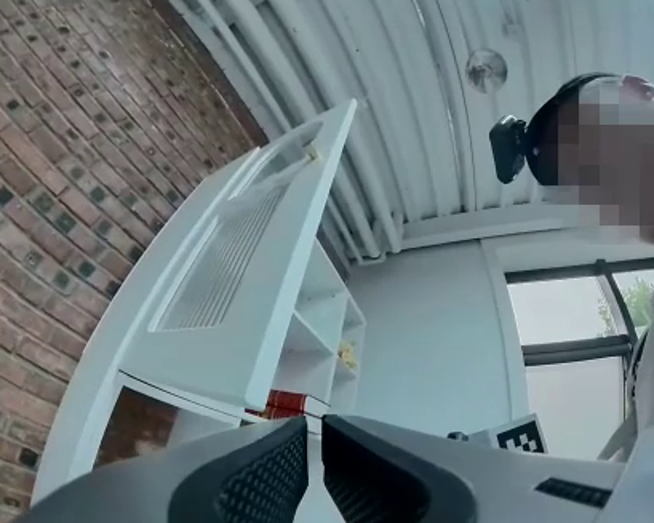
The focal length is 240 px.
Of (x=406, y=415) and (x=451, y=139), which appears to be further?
(x=451, y=139)

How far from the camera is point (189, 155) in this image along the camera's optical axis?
797 mm

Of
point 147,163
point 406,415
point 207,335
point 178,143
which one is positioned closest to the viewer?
point 207,335

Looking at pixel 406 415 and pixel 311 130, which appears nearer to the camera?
pixel 311 130

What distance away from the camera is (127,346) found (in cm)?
26.9

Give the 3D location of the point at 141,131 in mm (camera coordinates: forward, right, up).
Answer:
(627, -582, 445)

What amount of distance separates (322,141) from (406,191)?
157.6 centimetres

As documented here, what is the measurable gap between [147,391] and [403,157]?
71.48 inches

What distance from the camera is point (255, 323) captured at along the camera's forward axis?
0.535 feet

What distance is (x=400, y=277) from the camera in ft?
5.840

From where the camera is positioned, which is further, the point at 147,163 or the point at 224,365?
the point at 147,163

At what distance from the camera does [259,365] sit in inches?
5.41

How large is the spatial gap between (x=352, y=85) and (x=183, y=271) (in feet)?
4.898

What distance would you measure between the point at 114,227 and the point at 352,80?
1.442 m

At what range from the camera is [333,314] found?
103.8cm

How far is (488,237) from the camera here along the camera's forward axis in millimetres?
1669

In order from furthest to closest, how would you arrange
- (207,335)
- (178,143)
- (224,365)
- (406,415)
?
(406,415) > (178,143) > (207,335) > (224,365)

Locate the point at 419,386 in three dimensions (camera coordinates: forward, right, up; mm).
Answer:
(1187, 527, -673)

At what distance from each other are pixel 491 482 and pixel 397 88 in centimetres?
171.5

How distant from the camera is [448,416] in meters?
1.017

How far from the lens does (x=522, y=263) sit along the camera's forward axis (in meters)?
1.609

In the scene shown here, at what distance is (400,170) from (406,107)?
1.401 feet

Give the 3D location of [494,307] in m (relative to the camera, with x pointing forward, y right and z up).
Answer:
(1.320, 1.034, -0.252)
